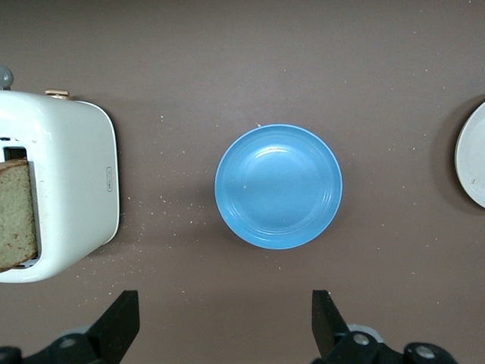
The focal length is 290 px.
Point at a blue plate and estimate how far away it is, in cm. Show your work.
Position in the image: (278, 176)
Endpoints: (214, 186), (342, 186)
Apparent size = 342 - 214 = 128 px
True size ≈ 19.8 cm
Distance from the camera = focal length × true size / apparent size = 290 × 19.8 / 128 = 44.9 cm
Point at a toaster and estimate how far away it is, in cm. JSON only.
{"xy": [63, 134], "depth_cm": 33.4}
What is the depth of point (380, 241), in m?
0.49
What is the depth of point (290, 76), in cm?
45.3
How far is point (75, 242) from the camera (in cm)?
36.1
